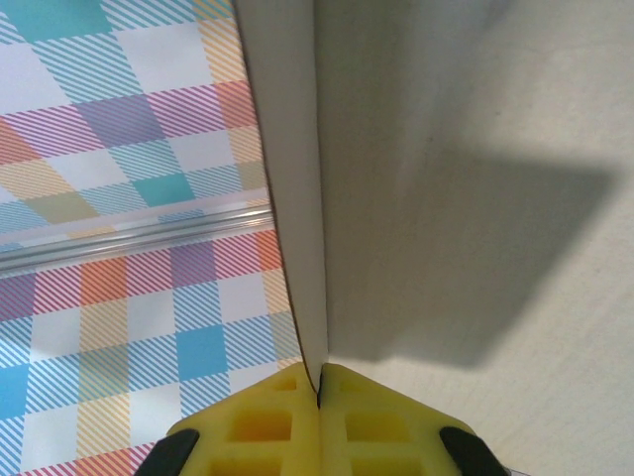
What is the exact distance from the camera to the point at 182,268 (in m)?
0.774

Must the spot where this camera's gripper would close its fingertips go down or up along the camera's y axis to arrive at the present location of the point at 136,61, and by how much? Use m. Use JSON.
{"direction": "up", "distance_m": 0.242}

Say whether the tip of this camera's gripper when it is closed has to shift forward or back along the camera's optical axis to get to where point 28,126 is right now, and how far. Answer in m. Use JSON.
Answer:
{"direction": "forward", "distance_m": 0.407}

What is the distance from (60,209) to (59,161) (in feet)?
0.460

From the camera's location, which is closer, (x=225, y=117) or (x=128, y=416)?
(x=225, y=117)

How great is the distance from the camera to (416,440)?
6.1cm

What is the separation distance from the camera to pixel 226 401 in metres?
0.073

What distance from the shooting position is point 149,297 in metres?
0.749

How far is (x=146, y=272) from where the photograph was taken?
768mm

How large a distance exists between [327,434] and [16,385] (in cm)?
84.1

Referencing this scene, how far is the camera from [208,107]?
534mm

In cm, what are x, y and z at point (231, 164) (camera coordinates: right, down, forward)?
(-13.7, -12.7, 65.8)

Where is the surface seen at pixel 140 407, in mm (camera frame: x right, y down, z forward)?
(-298, 290, 668)

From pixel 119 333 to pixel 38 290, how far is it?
0.193 m

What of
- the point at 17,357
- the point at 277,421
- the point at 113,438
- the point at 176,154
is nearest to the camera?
the point at 277,421

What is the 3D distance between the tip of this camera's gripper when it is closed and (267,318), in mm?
658

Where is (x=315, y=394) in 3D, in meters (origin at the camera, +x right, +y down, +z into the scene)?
(0.001, 0.030, 0.076)

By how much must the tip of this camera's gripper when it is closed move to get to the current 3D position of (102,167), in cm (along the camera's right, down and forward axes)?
(-32.6, -14.7, 50.4)

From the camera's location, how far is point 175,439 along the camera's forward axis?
0.061 metres

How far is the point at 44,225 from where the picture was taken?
70.0 centimetres

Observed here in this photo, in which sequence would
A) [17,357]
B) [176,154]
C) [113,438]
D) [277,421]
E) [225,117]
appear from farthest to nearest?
1. [17,357]
2. [113,438]
3. [176,154]
4. [225,117]
5. [277,421]

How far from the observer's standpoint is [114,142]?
21.86 inches

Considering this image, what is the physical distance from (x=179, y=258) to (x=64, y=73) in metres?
0.408

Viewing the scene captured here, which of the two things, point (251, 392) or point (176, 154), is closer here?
point (251, 392)

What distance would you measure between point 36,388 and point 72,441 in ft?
0.393

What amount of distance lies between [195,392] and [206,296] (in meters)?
0.174

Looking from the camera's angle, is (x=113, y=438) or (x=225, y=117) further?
(x=113, y=438)
